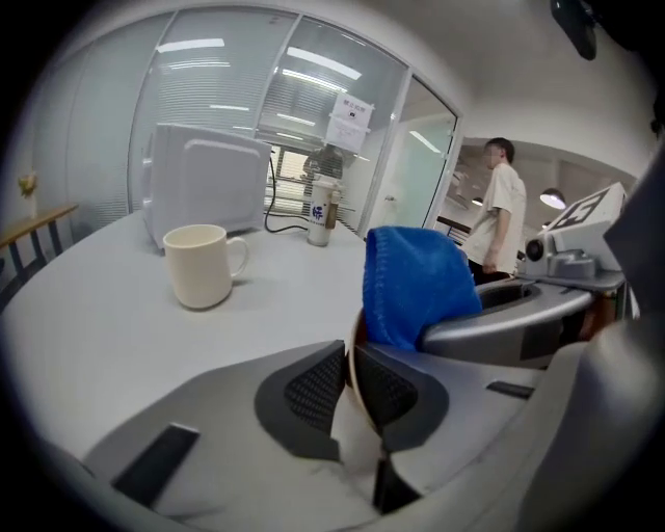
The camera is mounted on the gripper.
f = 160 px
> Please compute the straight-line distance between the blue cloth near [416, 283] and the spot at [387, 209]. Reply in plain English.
Measured point to point, the blue cloth near [416, 283] and the spot at [387, 209] are 205.5 cm apart.
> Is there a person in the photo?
Yes, on the right.
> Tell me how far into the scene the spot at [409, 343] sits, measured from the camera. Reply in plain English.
The spot at [409, 343] sits 7.9 cm from the camera.
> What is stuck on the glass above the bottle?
A sheet of paper
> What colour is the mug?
The mug is cream.
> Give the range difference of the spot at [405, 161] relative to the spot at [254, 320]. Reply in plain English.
Relative to the spot at [254, 320], the spot at [405, 161] is further back by 136.4 cm.
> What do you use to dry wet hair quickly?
A hairdryer
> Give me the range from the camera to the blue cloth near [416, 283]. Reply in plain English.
Along the camera's viewing axis, the blue cloth near [416, 283] is 7.9 cm out.
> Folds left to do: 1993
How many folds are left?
There are 1993 folds left to do.
